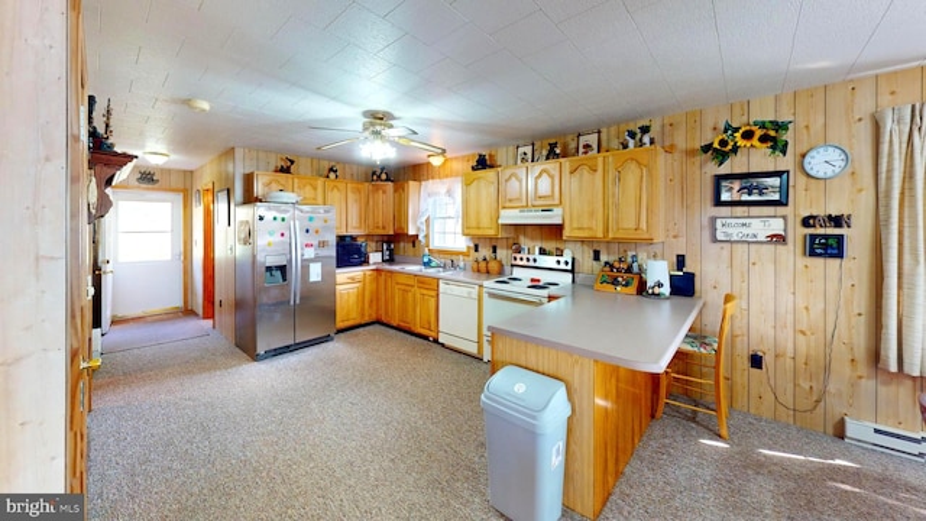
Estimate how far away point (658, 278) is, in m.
3.03
